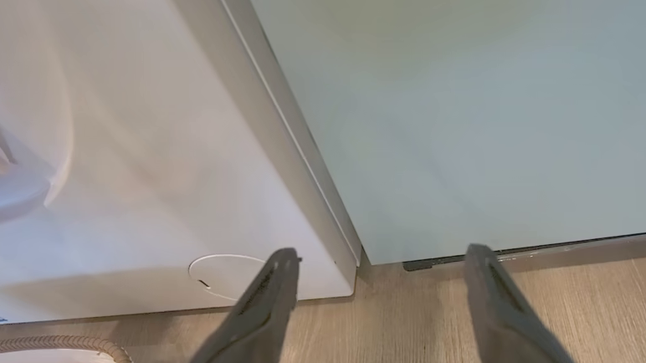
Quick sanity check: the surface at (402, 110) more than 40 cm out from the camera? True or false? False.
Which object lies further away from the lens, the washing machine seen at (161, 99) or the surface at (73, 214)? The surface at (73, 214).
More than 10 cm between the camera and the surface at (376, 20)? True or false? True.
